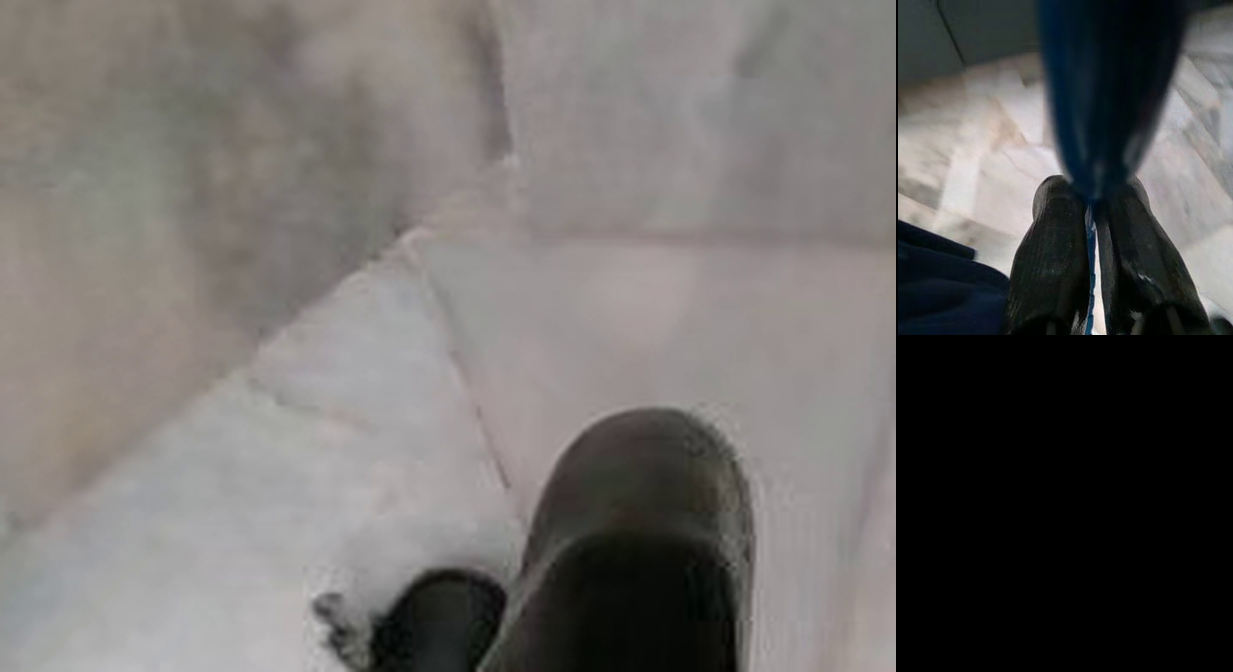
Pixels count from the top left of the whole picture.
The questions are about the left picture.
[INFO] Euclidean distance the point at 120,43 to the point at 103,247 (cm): 9.4
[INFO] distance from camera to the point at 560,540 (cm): 7.5
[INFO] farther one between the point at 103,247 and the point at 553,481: point at 103,247
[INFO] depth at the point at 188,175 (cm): 66.8
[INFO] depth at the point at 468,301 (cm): 65.3
